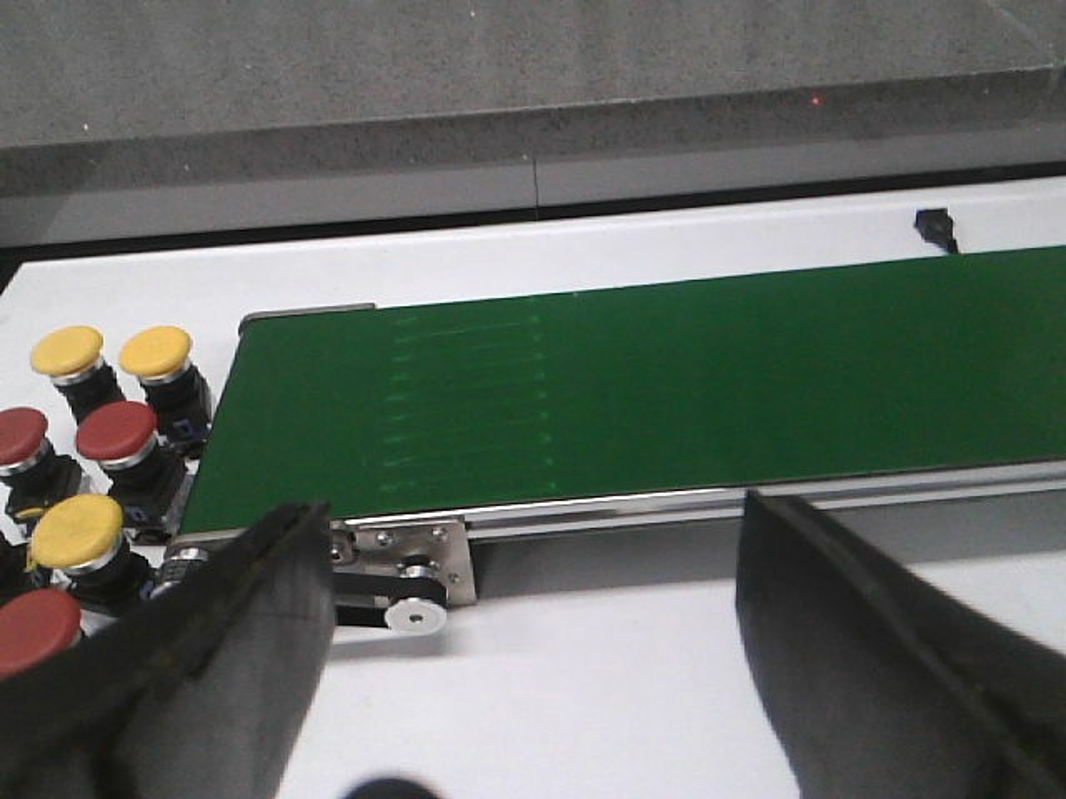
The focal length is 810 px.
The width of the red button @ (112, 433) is 0.037 m.
